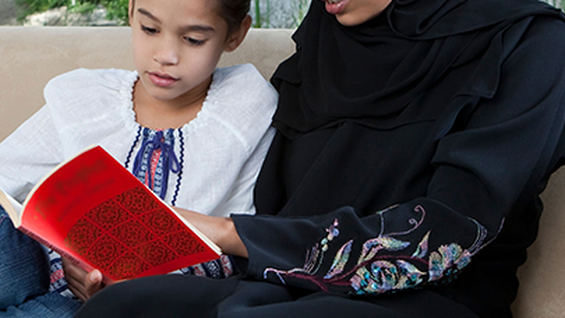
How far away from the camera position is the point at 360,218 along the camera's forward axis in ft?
3.98

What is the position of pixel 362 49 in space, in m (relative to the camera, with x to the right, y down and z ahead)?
(0.14, -0.19, 1.49)

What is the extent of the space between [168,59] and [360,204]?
0.42 metres

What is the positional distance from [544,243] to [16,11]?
5556 mm

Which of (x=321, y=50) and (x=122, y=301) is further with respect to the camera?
(x=321, y=50)

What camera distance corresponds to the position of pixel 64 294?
59.0 inches

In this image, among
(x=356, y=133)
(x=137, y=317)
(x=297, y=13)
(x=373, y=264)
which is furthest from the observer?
(x=297, y=13)

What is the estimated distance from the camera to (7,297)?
1.38m

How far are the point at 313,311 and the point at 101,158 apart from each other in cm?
33

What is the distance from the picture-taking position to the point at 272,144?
5.18ft

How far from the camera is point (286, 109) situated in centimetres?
158

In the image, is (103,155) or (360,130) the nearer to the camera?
(103,155)

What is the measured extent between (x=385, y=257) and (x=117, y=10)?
5414 millimetres

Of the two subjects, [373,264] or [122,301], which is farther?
[373,264]

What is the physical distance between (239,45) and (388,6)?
36 centimetres

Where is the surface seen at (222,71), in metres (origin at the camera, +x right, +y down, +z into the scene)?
(-0.12, -0.17, 1.68)

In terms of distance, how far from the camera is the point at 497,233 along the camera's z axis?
1.25 m

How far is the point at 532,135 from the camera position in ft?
4.12

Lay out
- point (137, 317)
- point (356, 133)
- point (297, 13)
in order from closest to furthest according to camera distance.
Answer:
point (137, 317)
point (356, 133)
point (297, 13)

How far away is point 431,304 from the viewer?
1244 millimetres

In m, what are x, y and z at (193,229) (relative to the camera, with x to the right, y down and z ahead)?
(-0.11, 0.09, 1.04)

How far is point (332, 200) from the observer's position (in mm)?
1410

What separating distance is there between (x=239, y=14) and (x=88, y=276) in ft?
1.92
